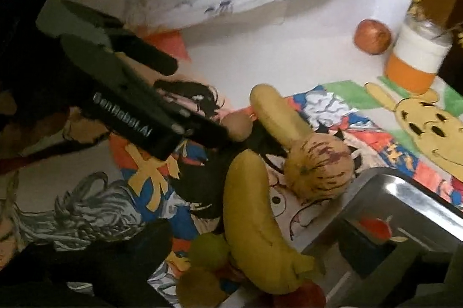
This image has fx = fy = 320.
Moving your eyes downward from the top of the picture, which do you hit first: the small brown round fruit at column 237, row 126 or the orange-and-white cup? The orange-and-white cup.
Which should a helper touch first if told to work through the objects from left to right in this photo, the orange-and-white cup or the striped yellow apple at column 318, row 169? The striped yellow apple.
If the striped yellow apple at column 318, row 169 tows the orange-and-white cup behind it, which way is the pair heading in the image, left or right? Left.
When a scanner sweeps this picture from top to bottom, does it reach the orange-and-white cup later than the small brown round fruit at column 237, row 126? No.
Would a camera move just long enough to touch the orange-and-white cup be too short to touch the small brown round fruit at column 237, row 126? No.
